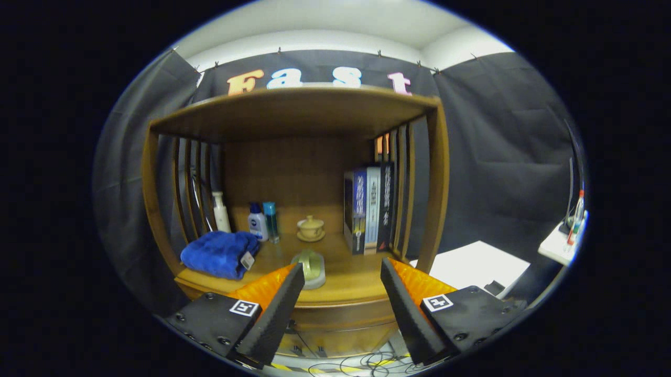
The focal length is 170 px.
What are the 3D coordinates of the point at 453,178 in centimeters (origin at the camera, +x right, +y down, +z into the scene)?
(82.0, -13.8, 104.4)

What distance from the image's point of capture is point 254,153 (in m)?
0.55

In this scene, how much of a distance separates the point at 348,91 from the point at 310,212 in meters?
0.47

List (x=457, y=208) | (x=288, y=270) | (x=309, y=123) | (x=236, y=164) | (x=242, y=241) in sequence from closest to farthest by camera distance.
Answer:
(x=288, y=270) → (x=242, y=241) → (x=309, y=123) → (x=236, y=164) → (x=457, y=208)

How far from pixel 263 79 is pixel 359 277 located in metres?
1.36

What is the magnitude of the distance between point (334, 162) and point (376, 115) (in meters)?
0.28

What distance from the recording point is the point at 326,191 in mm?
600

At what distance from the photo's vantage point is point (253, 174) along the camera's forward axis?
0.56 meters

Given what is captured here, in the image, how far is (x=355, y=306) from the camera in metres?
0.25

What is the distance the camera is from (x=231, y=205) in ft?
1.83

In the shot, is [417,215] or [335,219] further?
[417,215]

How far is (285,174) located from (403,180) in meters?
0.39

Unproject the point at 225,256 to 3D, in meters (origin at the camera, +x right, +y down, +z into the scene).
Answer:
(-0.249, 0.151, 0.288)

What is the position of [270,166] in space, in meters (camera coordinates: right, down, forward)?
(-0.243, -0.117, 0.561)

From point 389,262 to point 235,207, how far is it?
0.61 metres

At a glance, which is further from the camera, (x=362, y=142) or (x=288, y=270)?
(x=362, y=142)

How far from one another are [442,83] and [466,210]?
1.31 m

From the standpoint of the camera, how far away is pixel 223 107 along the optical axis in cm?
22.0

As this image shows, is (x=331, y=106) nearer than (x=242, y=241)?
Yes

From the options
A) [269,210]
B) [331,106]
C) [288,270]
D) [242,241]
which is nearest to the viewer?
[288,270]

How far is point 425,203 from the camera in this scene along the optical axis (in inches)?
41.70

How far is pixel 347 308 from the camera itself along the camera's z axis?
0.25 meters

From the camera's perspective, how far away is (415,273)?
0.350ft
